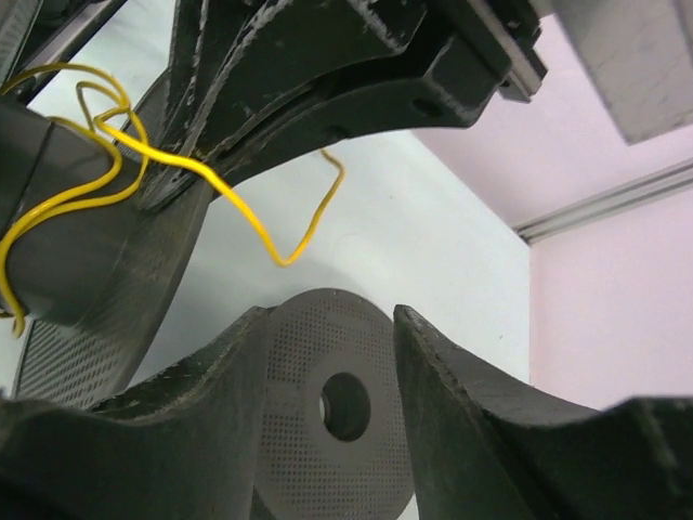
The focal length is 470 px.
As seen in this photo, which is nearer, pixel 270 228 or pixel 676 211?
pixel 270 228

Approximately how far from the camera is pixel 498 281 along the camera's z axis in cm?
74.2

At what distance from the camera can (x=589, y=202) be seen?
816 mm

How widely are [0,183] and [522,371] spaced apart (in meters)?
0.701

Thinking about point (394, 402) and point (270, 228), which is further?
point (270, 228)

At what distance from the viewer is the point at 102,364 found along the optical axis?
14.3 centimetres

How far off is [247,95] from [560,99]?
68.0 centimetres

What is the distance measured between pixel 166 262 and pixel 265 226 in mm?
330

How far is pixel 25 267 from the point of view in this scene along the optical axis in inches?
6.32

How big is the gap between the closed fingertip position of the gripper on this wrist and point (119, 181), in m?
0.095

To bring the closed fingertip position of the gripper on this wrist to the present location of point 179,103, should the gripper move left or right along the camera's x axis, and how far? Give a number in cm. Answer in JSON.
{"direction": "left", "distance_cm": 5.2}

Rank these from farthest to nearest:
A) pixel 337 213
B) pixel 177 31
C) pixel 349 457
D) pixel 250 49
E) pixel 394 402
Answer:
pixel 337 213 > pixel 394 402 > pixel 349 457 > pixel 177 31 > pixel 250 49

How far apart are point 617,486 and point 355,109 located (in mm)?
97

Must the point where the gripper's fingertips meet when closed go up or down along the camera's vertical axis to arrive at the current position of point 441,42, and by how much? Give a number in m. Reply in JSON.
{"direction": "up", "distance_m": 0.062}

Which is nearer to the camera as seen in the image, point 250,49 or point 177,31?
point 250,49

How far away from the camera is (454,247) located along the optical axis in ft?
2.244

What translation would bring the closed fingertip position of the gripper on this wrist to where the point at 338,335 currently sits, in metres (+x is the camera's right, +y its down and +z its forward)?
(-0.002, 0.046, 0.245)

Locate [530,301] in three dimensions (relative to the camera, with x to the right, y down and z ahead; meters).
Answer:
(0.309, 0.070, 0.793)

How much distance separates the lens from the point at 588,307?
2.404ft

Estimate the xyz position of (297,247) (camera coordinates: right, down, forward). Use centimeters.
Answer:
(-4.8, -1.2, 45.1)

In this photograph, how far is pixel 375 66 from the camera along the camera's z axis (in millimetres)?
104

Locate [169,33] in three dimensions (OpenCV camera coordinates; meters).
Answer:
(-0.176, -0.226, 0.456)

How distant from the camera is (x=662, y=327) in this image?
638mm

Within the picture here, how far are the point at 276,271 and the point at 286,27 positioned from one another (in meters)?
0.370

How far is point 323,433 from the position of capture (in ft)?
1.165

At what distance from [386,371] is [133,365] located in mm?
314

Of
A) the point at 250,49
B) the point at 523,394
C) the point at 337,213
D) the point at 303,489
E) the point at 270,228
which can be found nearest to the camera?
the point at 523,394
